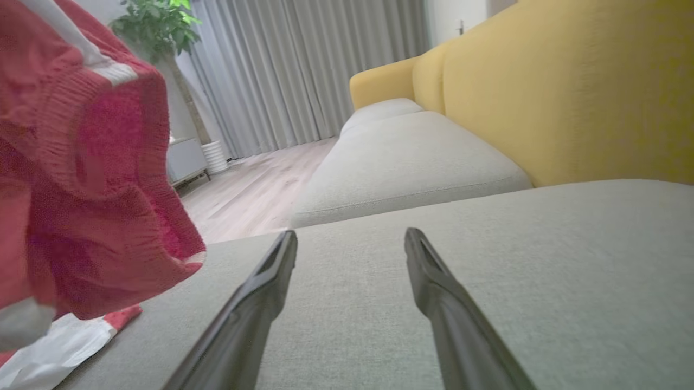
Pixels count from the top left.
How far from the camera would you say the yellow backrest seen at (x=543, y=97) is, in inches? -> 19.8 inches
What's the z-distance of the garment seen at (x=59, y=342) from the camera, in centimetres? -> 26.1 centimetres
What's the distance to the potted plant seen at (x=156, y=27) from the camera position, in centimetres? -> 252.0 centimetres
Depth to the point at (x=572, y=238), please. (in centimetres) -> 26.5 centimetres
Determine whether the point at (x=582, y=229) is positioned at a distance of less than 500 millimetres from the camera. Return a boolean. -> true
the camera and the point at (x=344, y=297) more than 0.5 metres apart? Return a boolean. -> false
